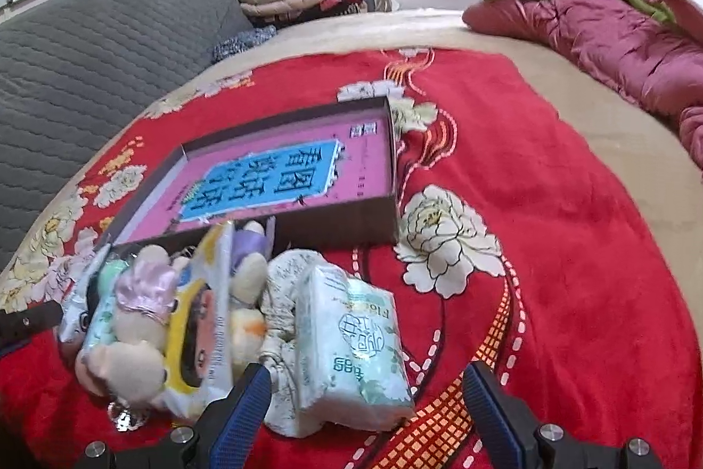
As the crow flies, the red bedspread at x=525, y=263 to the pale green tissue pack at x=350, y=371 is 5.8 inches.
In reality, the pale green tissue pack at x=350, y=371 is 2.0 inches wide.
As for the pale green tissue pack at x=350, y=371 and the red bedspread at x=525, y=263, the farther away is the red bedspread.
